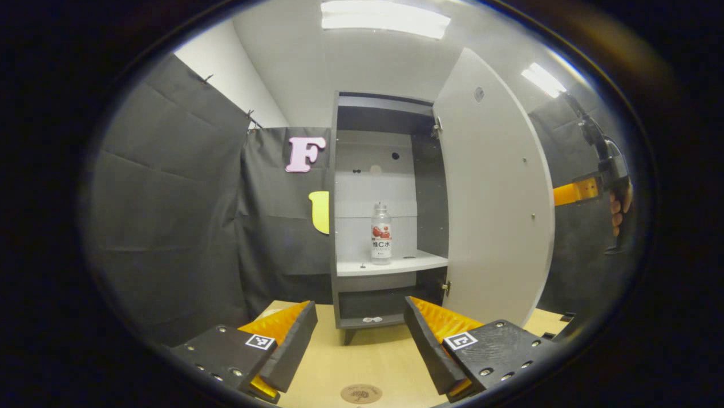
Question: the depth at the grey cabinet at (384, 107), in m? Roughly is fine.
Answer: roughly 0.56 m

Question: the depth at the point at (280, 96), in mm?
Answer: roughly 2149 mm

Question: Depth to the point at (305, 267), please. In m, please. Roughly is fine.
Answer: roughly 0.93 m

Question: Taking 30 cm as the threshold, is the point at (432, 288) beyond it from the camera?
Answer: yes

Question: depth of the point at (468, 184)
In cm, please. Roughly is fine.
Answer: roughly 42 cm

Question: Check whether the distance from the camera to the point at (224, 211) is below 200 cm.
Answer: yes

